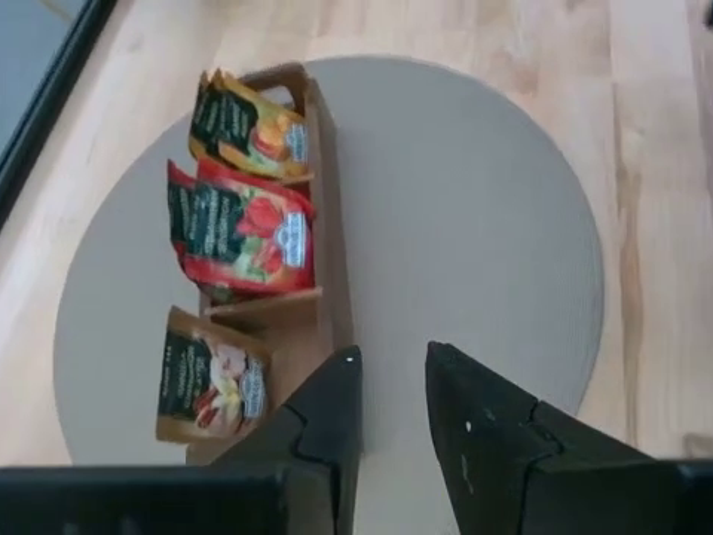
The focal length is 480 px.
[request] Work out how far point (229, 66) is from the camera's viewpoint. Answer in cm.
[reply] Roughly 43 cm.
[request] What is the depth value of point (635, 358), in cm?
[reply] It's about 25 cm away.
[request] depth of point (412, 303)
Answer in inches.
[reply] Its depth is about 12 in.
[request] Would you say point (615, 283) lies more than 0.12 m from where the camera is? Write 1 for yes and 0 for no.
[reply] 1
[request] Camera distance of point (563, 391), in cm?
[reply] Around 25 cm.
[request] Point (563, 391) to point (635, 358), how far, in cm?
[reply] My estimate is 4 cm.
